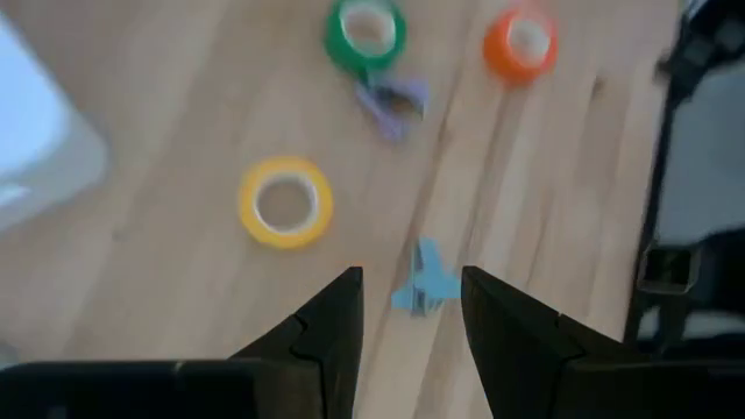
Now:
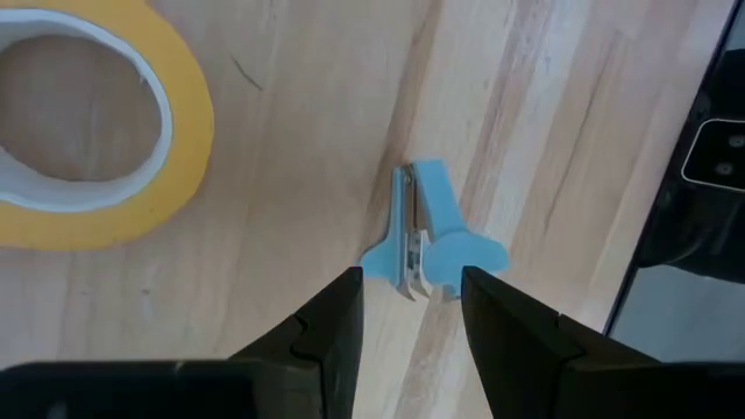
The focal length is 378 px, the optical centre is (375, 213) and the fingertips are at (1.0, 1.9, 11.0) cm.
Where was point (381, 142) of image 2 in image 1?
[405, 233]
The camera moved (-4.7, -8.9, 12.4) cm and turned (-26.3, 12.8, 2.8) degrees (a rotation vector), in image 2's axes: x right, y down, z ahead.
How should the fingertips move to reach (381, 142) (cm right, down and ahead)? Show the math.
In image 1: (405, 233)
Lens distortion: small
With the camera's turn undone = (405, 233) rotated by (26.3, -12.8, -2.8) degrees = (314, 50)
Disparity in y = 50 - 142 = -92 px
Pixels from centre = 50 - 213 = -163 px
Depth = (focal length * move down - pixels from centre * move ahead) / disparity = (378 * (-8.9) - (-163) * 12.4) / (-92) = (-3364.2 - (-2021.2)) / (-92) = -1343 / (-92) = 14.6 cm
Right of the camera = (x - centre x) * depth / focal length = (381 - 375) * 14.6 / 378 = 0.2 cm
Down from the camera = (y - centre y) * depth / focal length = (142 - 213) * 14.6 / 378 = -2.7 cm
From the fingertips = (right, down, depth) - fingertips = (0.2, -2.7, 14.6) - (1.0, 1.9, 11.0) = (-0.8, -4.6, 3.6) cm
Between the fingers? no
